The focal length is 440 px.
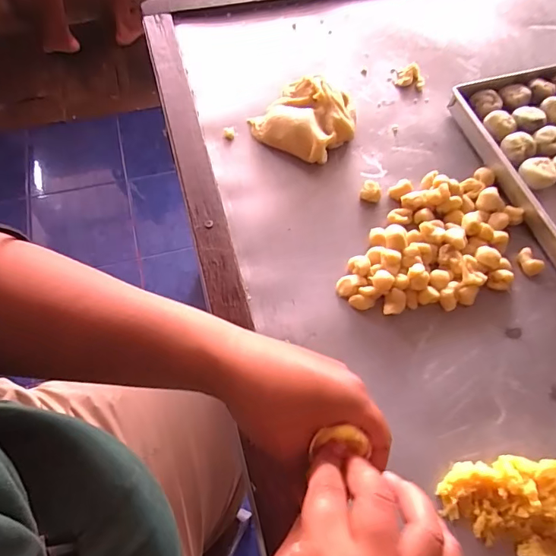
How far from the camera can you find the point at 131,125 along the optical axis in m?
1.424

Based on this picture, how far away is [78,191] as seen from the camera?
138.0 cm

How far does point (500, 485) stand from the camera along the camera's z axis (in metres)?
0.350

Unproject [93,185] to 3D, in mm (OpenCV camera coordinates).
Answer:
(-580, -290, 1374)

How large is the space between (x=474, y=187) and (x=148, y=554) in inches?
18.60

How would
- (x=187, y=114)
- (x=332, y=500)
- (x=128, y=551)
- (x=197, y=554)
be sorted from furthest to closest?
1. (x=187, y=114)
2. (x=197, y=554)
3. (x=128, y=551)
4. (x=332, y=500)

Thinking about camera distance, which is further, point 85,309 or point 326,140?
point 326,140

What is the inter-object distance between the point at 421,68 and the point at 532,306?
1.163ft

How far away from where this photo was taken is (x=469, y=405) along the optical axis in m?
0.402

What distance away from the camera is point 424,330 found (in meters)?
0.435

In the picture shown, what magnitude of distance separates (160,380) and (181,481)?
0.196m

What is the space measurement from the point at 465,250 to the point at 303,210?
17.8cm

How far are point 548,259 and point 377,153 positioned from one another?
0.224 meters

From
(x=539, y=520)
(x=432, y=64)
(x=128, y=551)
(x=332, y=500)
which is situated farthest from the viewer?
(x=432, y=64)

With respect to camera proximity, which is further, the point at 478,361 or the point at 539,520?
the point at 478,361

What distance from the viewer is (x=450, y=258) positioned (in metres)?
0.453

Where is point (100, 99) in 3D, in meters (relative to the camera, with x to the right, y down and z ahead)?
(-0.589, -0.594, 1.450)

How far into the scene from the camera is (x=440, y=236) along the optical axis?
0.461 meters

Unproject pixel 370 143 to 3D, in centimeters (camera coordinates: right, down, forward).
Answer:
(11.5, -16.7, 54.2)

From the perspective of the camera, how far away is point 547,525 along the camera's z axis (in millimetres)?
342

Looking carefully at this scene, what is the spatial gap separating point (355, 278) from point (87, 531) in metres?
0.307

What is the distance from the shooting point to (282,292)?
0.441 meters

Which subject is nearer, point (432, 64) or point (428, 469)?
point (428, 469)
